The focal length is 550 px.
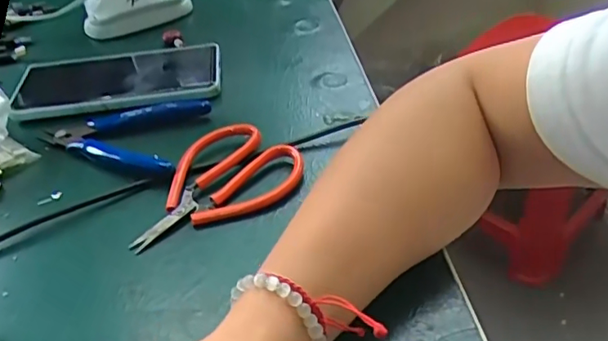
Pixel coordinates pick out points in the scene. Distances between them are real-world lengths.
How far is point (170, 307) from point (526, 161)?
20.2cm

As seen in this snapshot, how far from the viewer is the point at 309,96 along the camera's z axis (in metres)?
0.420

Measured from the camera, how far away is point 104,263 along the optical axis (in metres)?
0.313

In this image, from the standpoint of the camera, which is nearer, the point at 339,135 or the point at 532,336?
the point at 339,135

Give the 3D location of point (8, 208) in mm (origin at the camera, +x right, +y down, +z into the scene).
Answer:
(-191, 25, 355)

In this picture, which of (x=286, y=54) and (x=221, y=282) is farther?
(x=286, y=54)

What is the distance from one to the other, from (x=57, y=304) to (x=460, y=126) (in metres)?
0.233

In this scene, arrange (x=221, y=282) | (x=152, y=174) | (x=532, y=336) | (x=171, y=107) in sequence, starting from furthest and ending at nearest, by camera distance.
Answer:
1. (x=532, y=336)
2. (x=171, y=107)
3. (x=152, y=174)
4. (x=221, y=282)

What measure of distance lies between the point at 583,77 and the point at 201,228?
21.3 centimetres

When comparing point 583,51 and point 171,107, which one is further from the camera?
point 171,107

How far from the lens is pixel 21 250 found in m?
0.327

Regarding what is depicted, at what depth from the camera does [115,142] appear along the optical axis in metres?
0.412

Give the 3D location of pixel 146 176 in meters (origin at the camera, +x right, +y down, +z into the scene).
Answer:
(-0.104, 0.004, 0.363)

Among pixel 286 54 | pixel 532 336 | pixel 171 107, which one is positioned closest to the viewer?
pixel 171 107

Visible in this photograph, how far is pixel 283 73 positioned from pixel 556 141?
0.831 feet

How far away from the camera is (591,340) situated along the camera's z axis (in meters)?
1.069

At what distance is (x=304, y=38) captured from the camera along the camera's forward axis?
50.6 cm

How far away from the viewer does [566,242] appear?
109.3cm

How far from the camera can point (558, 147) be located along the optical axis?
26.1 centimetres

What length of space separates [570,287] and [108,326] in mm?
1101

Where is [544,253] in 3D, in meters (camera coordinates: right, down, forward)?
(0.488, 0.168, 1.117)

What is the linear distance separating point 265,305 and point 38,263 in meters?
0.178

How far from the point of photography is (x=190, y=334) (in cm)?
26.5
